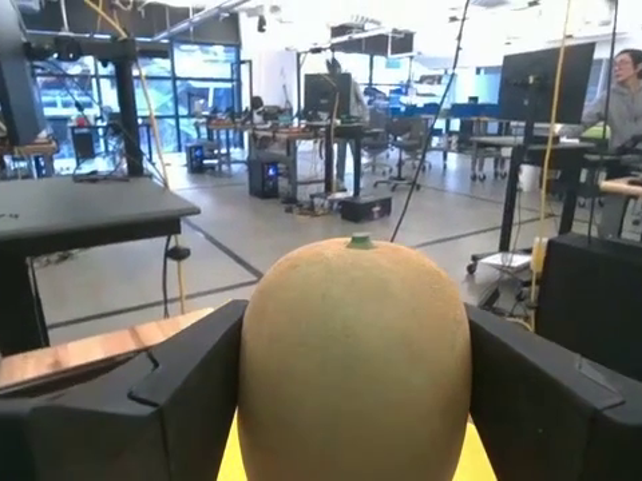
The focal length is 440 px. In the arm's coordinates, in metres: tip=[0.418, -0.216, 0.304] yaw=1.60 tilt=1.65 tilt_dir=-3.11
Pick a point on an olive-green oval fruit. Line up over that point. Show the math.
Olive-green oval fruit: pixel (356, 354)
Going straight down, the gripper lands at: (357, 316)
Error right in the picture: about -0.003 m
Error up in the picture: about -0.028 m
Picture right, in the arm's axes = (cos(yaw), sin(yaw)) = (cos(1.60), sin(1.60)) = (-0.029, 1.000)
Picture up, in the arm's axes = (-sin(yaw), cos(yaw)) = (-1.000, -0.029)
Move = error right * picture right + error up * picture up = -0.003 * (-0.029, 1.000) + (-0.028) * (-1.000, -0.029) = (0.028, -0.002) m
Target = tip + move = (0.418, -0.216) + (0.028, -0.002) = (0.446, -0.218) m
Length of the move = sqrt(0.028^2 + (-0.002)^2) = 0.028 m
Lined up already (within 0.02 m)? 0.028 >= 0.02, so no
